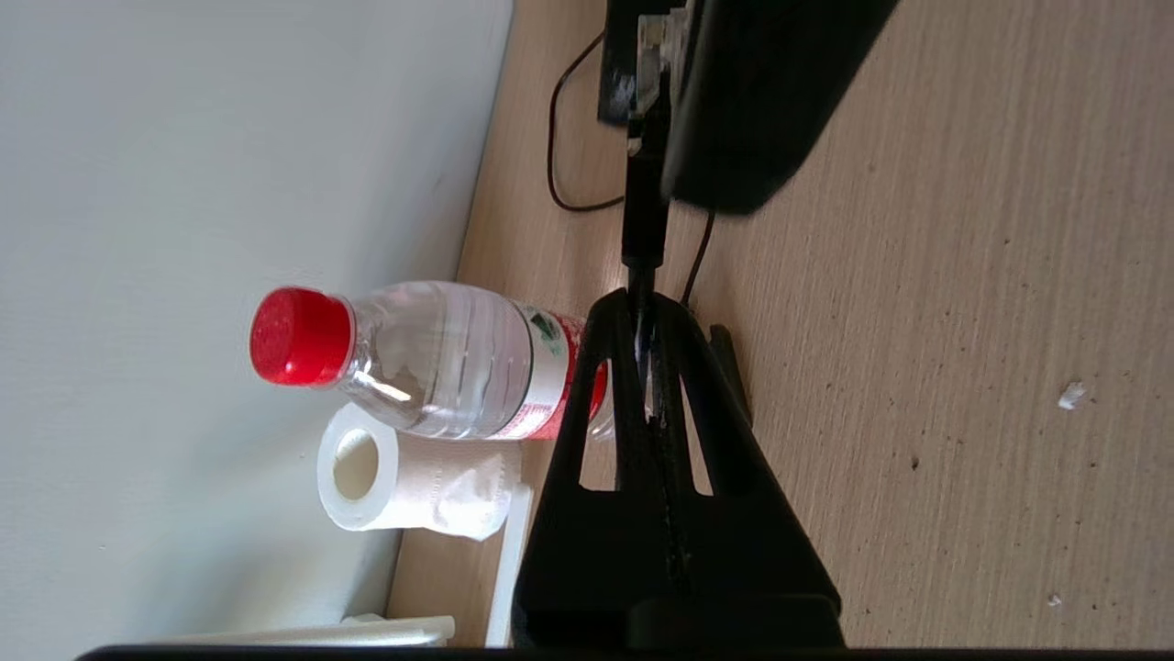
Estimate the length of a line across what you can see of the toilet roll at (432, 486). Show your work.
True size ~ 12.3 cm
Opposite edges: (318, 458), (508, 505)
Size in pixels = sqrt((508 - 318)**2 + (505 - 458)**2) = 196 px
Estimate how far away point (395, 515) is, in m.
0.340
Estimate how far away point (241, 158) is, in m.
0.355
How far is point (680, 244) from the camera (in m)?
0.370
